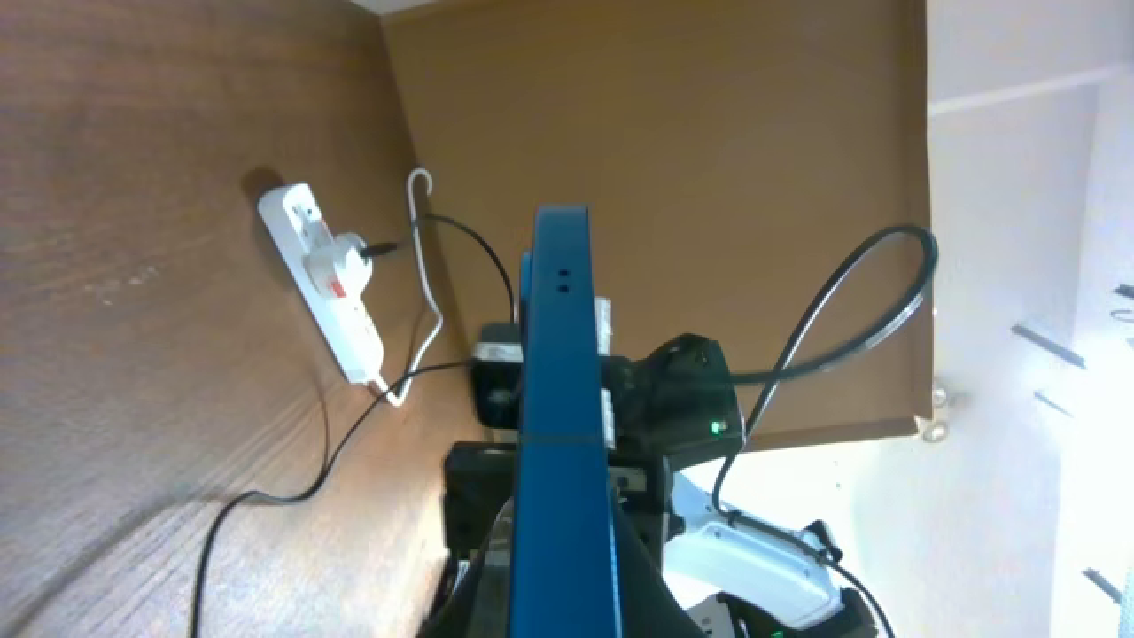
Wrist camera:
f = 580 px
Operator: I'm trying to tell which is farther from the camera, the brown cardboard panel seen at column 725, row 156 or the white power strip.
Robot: The brown cardboard panel, it's more distant.
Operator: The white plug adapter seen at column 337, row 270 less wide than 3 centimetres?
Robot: No
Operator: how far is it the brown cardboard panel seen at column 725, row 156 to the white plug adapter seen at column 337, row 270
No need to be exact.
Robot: Approximately 63 centimetres.
